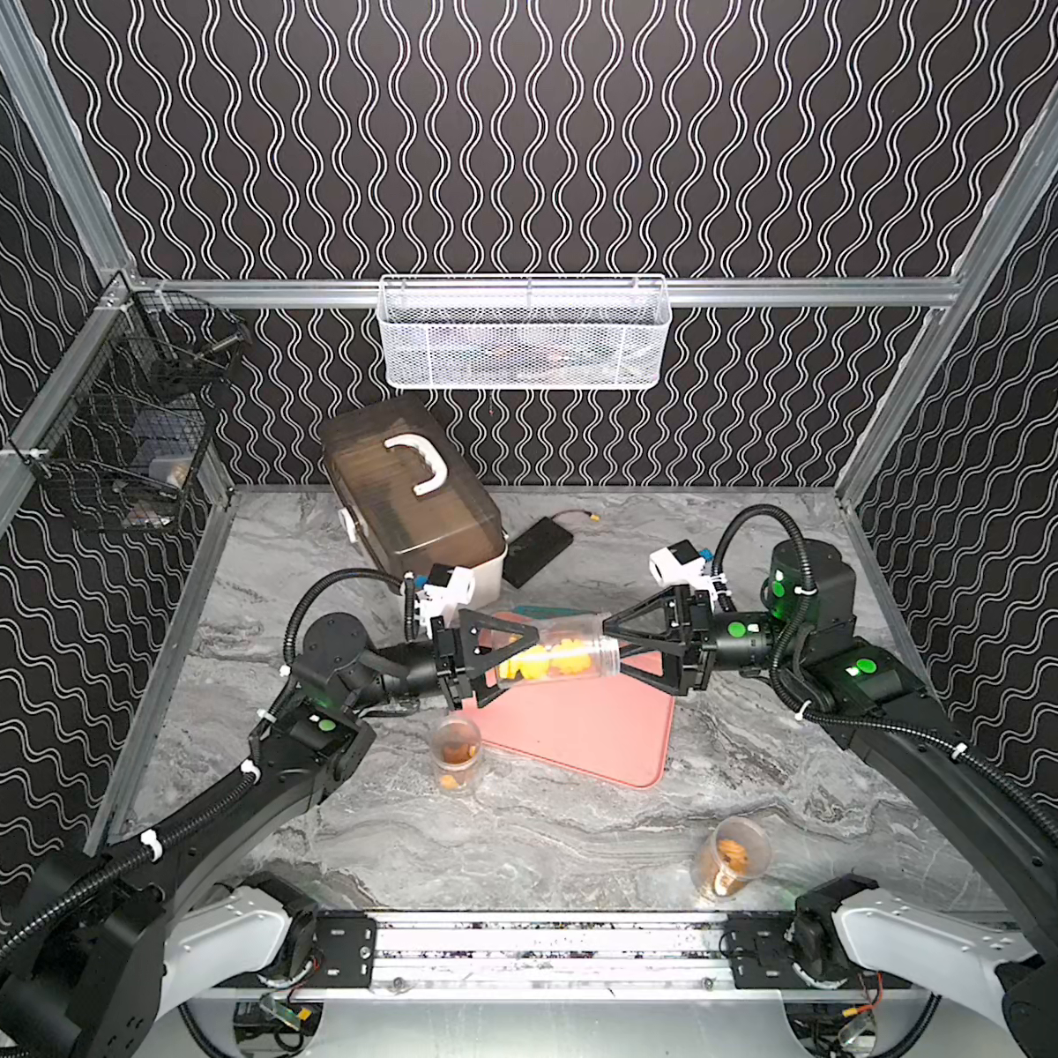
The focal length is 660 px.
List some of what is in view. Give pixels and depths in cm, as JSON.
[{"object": "clear jar near rail", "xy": [733, 854], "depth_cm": 77.3}, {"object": "clear jar dark cookies", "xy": [456, 741], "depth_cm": 92.6}, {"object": "aluminium base rail", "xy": [745, 951], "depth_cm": 75.3}]
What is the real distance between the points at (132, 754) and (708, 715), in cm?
84.1
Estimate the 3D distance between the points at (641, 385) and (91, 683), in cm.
85.7
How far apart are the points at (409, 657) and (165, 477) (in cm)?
43.3
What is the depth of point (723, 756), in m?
0.910
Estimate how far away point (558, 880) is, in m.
0.811
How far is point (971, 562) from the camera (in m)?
0.929
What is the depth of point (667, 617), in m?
0.613
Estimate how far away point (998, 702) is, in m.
0.881
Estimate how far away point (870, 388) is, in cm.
109.6
